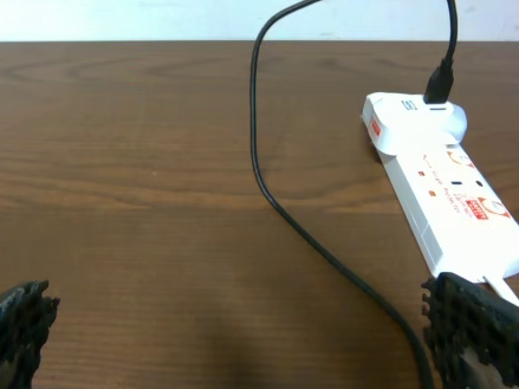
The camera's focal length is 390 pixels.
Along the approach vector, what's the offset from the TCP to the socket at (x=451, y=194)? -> 166 millimeters
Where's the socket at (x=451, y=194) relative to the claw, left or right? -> right
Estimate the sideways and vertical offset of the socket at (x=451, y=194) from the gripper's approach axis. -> right: 155 millimeters, then down: 52 millimeters
